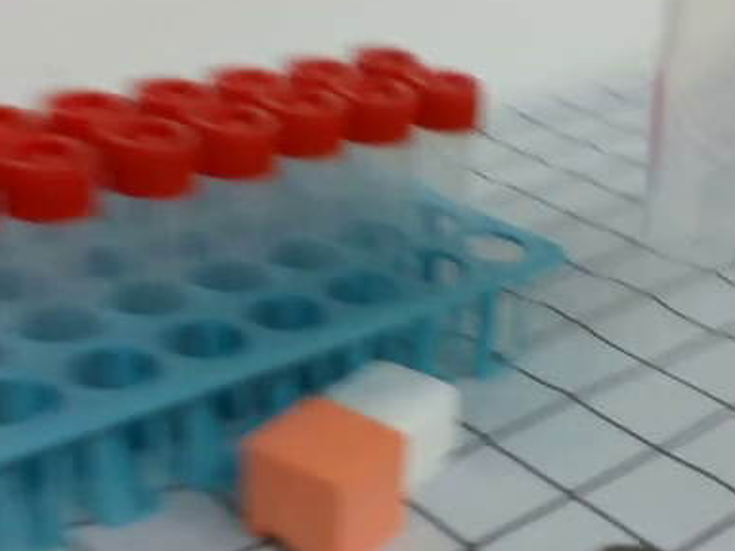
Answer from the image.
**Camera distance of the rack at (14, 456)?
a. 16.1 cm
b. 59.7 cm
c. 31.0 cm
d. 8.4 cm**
c

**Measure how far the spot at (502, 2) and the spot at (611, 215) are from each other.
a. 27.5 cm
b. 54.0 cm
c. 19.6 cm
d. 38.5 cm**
c

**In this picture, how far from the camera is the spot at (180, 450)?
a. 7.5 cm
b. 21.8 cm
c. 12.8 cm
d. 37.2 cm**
d

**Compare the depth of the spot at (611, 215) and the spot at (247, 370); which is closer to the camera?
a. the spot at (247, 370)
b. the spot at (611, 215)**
a

